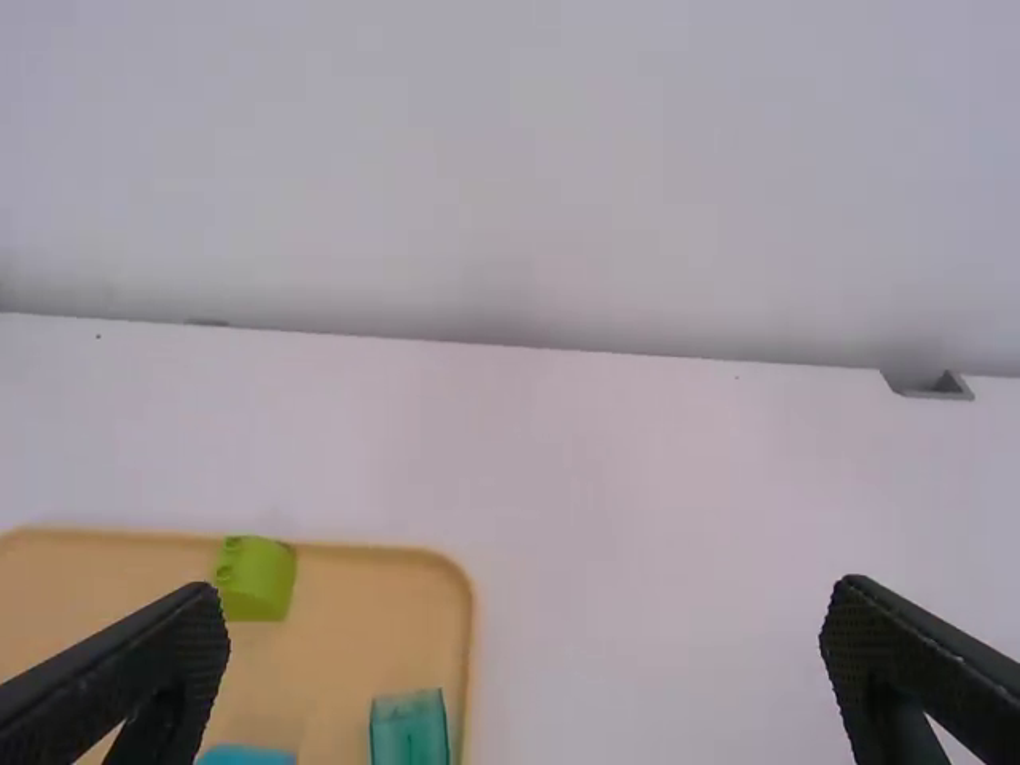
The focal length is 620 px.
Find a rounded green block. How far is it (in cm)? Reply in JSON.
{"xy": [254, 576], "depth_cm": 30.9}
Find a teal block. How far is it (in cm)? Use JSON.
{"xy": [411, 729], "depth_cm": 27.6}
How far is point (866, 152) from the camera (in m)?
0.41
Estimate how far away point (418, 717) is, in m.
0.28
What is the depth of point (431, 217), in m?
0.44
